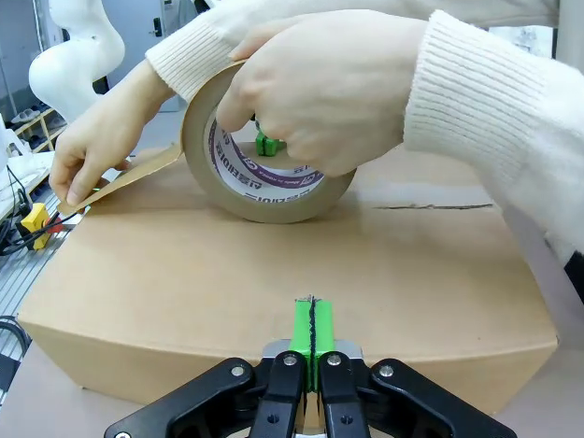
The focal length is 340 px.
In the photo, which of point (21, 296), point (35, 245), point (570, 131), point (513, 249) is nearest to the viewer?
point (570, 131)

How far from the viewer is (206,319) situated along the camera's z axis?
0.171 meters

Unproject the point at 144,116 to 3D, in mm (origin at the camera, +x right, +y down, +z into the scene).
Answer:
(-130, -91, 271)

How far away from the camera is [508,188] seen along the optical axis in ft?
0.452

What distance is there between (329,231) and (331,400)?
150 mm

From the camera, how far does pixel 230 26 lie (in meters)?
0.251

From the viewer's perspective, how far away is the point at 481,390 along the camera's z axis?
165 mm

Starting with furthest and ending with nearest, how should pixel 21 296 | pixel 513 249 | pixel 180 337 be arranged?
pixel 21 296 → pixel 513 249 → pixel 180 337

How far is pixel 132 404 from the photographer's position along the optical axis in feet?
0.734

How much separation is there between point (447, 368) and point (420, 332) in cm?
2.4

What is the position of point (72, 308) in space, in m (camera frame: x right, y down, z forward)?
(-0.139, 0.056, 0.178)

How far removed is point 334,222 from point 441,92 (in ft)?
0.413

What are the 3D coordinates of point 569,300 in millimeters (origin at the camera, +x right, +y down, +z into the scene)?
(299, 86, 269)

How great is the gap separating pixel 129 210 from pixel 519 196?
10.79 inches

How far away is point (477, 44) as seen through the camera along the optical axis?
0.116 m

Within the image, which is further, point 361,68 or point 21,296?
point 21,296

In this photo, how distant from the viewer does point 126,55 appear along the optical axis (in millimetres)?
3275

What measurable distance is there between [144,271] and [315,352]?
5.56 inches

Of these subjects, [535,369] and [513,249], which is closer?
[535,369]

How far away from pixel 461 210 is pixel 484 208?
0.074ft

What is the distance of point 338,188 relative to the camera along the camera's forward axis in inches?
8.66

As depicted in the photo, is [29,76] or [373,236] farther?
[29,76]

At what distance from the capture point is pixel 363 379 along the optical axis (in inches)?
3.75
